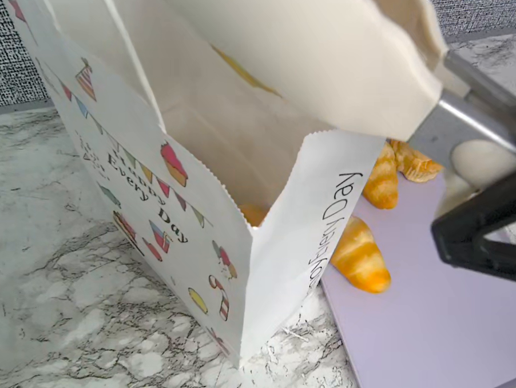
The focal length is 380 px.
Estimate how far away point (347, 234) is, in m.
0.437
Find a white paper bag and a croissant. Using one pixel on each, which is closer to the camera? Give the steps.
White paper bag: pixel (170, 163), depth ≈ 18.5 cm
Croissant: pixel (356, 255), depth ≈ 43.1 cm
Depths: 18.5 < 43.1
Closer to the camera: white paper bag
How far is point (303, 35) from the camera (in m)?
0.090
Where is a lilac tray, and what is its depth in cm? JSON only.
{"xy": [459, 334], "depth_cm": 44.3}
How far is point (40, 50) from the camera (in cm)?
22.3
